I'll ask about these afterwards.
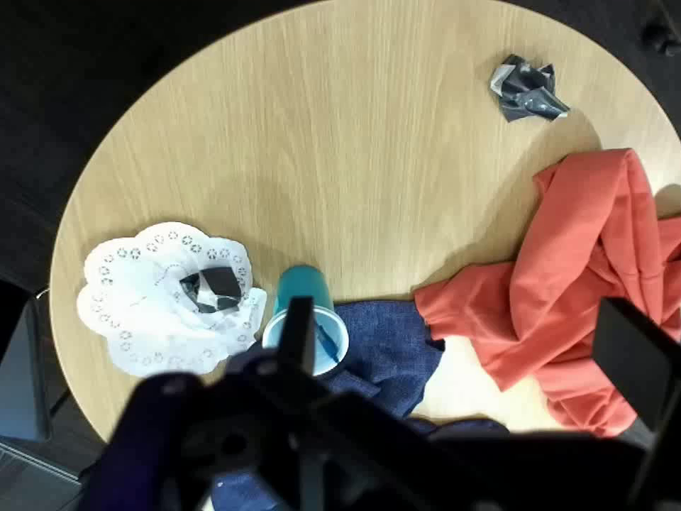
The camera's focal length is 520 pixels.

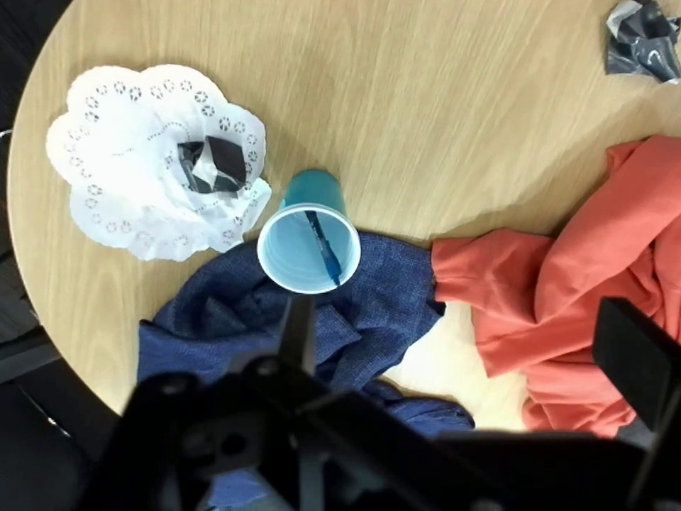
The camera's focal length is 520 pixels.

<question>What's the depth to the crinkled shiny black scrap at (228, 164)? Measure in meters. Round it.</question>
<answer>0.54 m.</answer>
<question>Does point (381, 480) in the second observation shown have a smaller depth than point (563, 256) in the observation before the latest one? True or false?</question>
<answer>True.</answer>
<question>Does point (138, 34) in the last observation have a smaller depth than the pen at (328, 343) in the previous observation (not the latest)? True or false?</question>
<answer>True.</answer>
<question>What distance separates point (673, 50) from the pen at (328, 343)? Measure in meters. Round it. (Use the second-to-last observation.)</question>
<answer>1.34 m.</answer>
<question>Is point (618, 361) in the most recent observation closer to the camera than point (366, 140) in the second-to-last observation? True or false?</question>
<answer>True.</answer>
